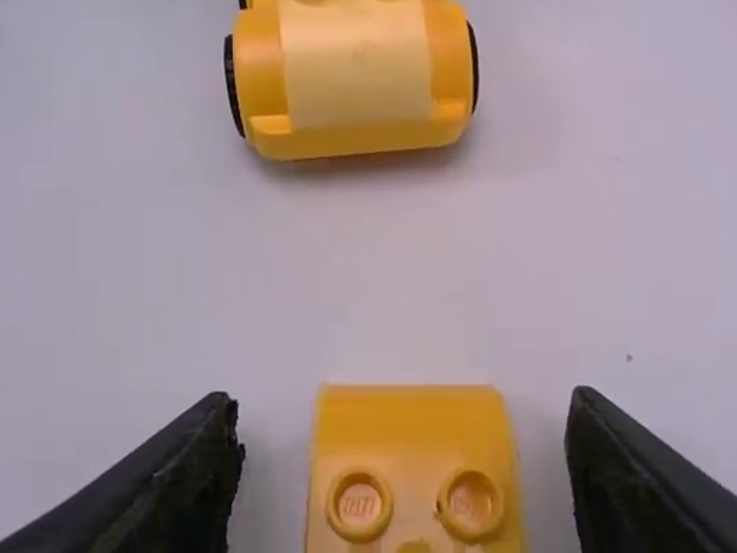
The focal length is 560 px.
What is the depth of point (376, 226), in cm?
13.6
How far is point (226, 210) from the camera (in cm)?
13.8
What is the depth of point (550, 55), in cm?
17.6
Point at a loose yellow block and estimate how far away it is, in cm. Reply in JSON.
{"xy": [416, 437], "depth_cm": 8.5}
